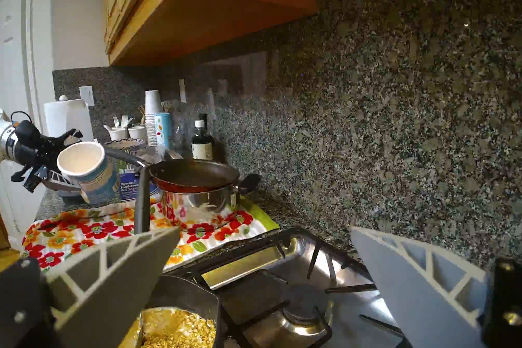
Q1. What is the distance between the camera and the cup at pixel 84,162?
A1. Approx. 41 cm

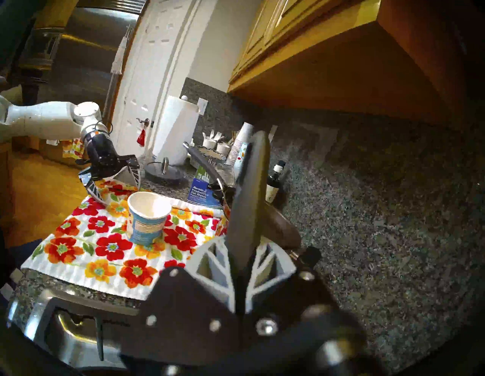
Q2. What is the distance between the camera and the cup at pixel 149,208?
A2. Approx. 39 cm

